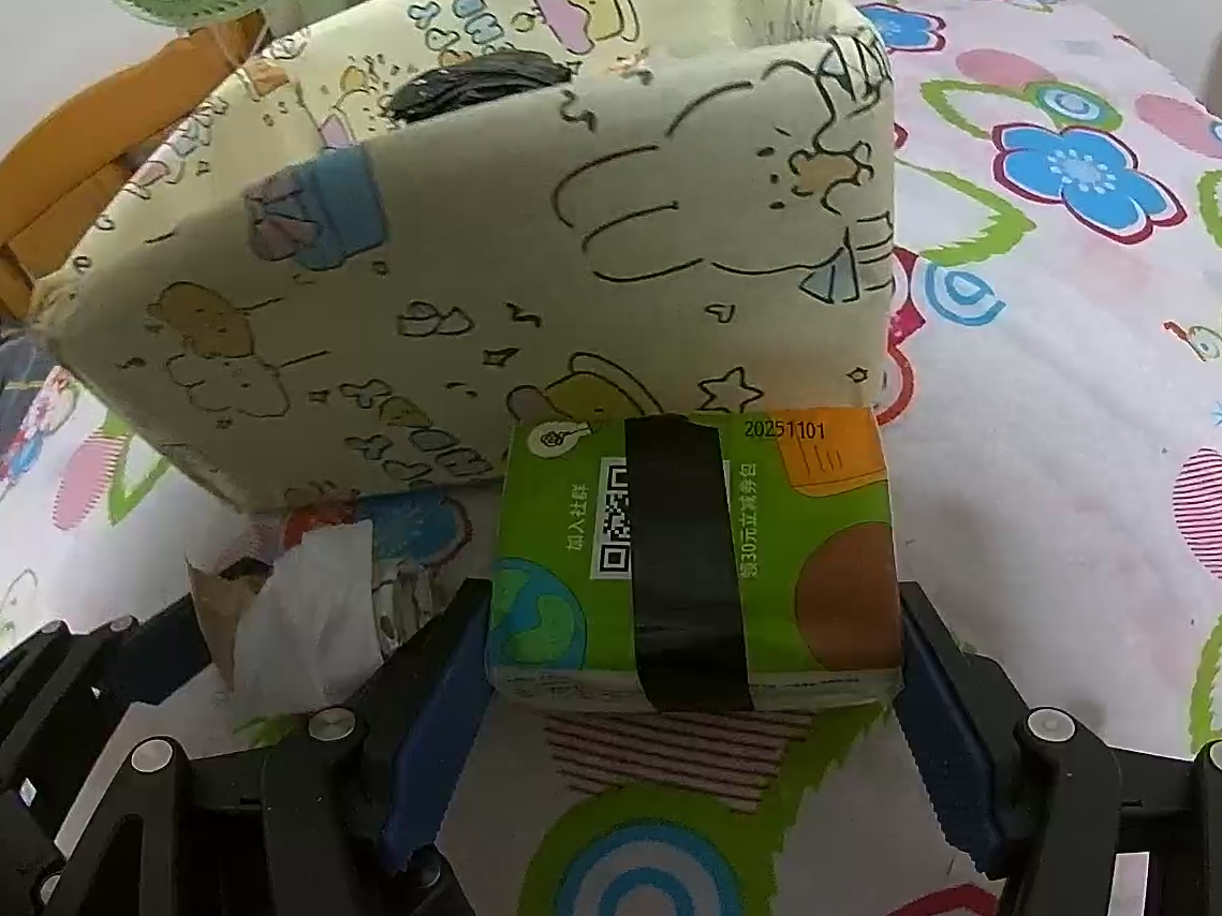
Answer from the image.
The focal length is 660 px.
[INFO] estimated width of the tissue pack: 68 mm
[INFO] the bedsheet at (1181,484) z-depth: 132 mm
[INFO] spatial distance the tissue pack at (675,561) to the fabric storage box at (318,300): 81 mm
